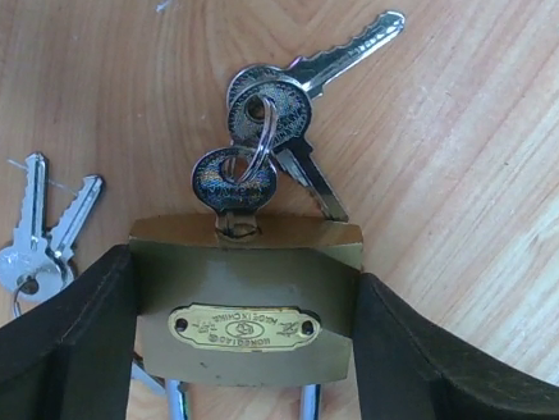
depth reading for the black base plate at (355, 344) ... not found
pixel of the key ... (228, 182)
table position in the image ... (539, 218)
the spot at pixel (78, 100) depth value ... 12.9cm
